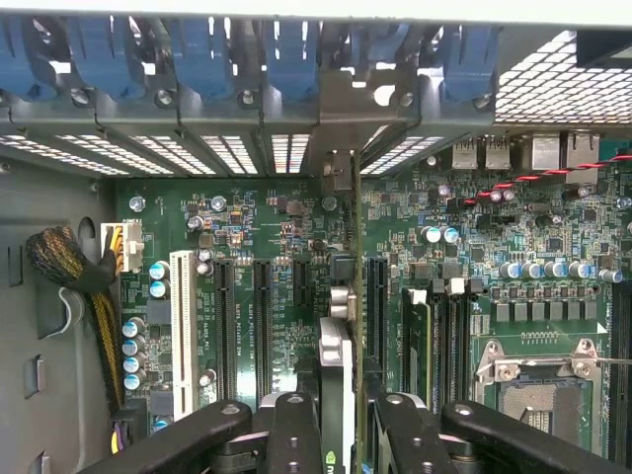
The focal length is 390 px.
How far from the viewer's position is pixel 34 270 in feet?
0.49

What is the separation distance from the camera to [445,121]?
105 mm

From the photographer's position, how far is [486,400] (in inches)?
8.69

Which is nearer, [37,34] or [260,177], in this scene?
[37,34]

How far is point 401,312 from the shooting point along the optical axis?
0.22 m

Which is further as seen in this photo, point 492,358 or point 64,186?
point 492,358

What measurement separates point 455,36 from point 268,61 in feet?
0.14

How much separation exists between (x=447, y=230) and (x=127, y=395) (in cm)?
19.3

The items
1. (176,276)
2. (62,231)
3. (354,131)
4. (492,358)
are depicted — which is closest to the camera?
(354,131)

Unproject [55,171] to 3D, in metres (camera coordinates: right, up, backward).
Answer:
(-0.108, 0.030, -0.161)

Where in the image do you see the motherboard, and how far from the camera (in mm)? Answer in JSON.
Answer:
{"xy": [277, 248], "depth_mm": 211}

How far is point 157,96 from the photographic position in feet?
0.32

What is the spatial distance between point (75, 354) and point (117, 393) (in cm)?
3.9

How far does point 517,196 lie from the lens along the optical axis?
0.22 m

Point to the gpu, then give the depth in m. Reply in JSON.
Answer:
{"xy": [336, 336], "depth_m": 0.142}

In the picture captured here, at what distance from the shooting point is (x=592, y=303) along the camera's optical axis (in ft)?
0.72

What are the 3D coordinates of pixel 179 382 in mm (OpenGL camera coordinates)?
(-69, -71, -196)

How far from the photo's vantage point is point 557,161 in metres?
0.19

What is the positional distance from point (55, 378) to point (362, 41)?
173 millimetres
